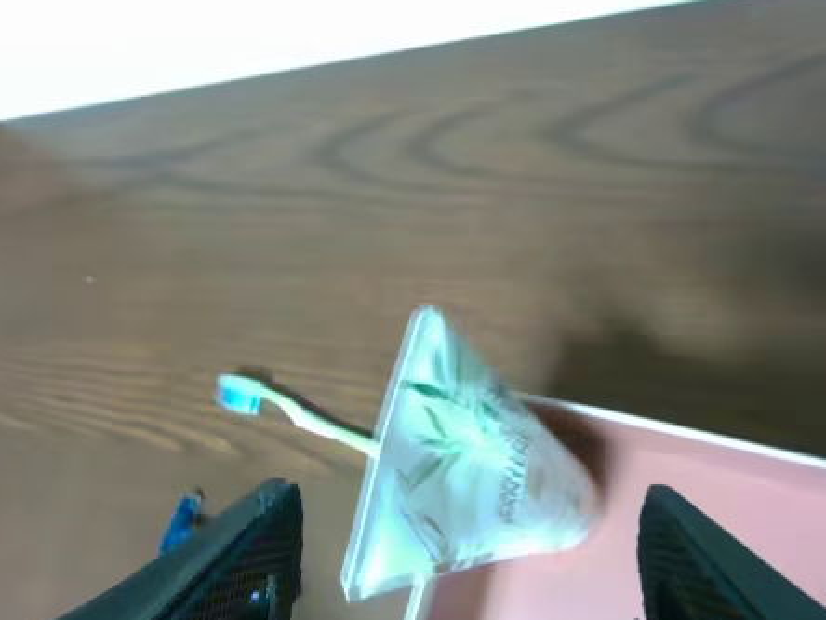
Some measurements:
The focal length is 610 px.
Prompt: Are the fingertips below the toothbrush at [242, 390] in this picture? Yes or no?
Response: Yes

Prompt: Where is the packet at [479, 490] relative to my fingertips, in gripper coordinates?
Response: 0.4 cm right, 5.2 cm down, 6.9 cm forward

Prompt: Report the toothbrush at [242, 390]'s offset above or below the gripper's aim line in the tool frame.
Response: 15.8 cm down

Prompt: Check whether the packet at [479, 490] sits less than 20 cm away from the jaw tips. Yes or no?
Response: Yes

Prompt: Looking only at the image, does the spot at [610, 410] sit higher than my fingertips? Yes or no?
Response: Yes

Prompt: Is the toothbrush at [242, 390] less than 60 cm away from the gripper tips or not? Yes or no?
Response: Yes

